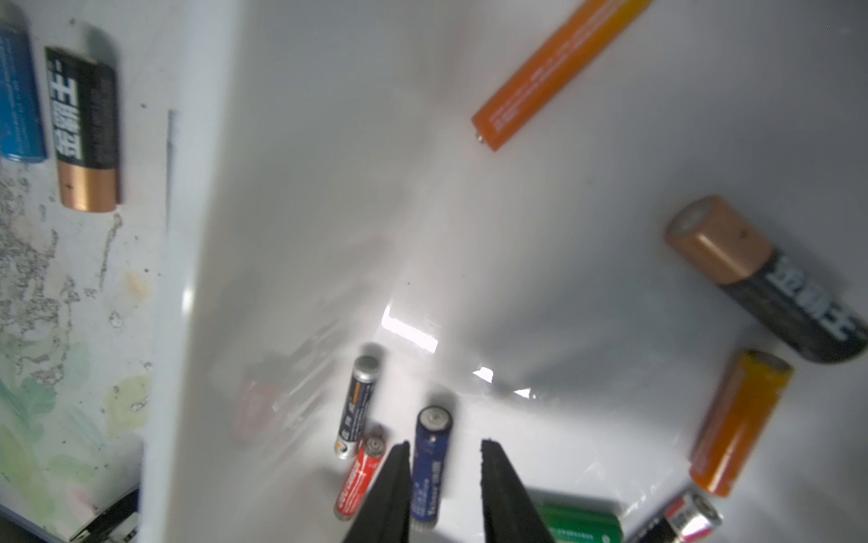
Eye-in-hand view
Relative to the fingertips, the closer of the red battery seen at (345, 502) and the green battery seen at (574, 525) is the red battery.
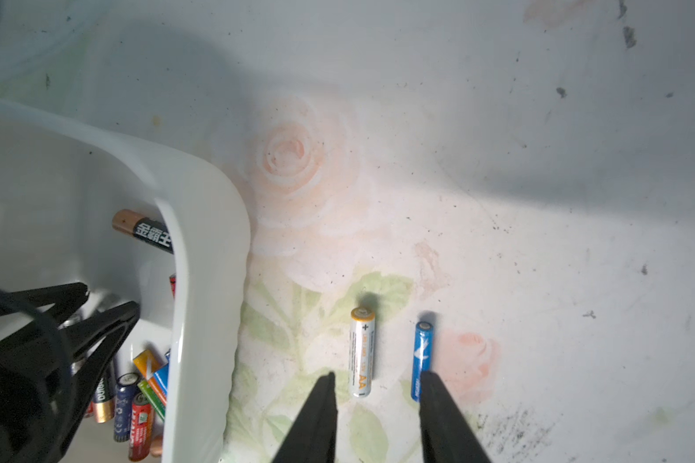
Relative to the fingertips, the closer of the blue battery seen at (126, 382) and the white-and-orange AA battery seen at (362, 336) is the white-and-orange AA battery.
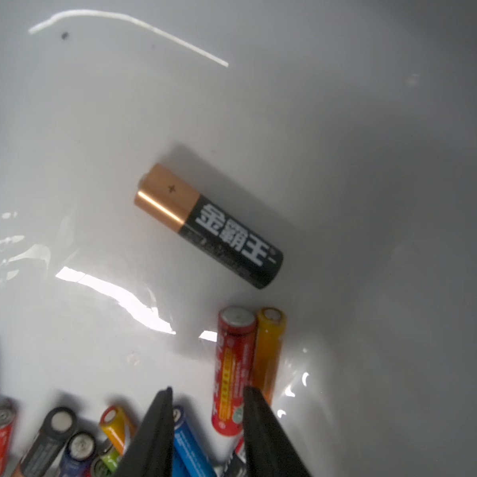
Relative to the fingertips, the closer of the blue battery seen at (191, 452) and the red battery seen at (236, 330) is the red battery.
